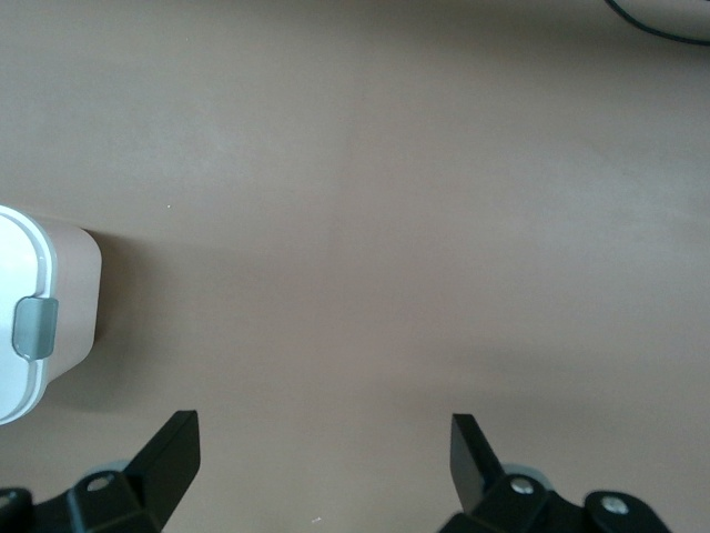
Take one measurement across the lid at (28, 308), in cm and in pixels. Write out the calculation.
Physical size ≈ 20.8 cm
Edge pixels: (28, 218), (28, 410)
Size in pixels = 410 − 218 = 192 px
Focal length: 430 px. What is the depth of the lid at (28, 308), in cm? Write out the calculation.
Depth = focal length × physical size ÷ size in pixels = 430 × 20.8 ÷ 192 = 46.6 cm
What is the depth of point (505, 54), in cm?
57.2
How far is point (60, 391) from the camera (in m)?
0.611
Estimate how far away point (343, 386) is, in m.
0.612
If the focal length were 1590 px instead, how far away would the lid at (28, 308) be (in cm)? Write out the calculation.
Depth = focal length × physical size ÷ size in pixels = 1590 × 20.8 ÷ 192 = 172.2 cm
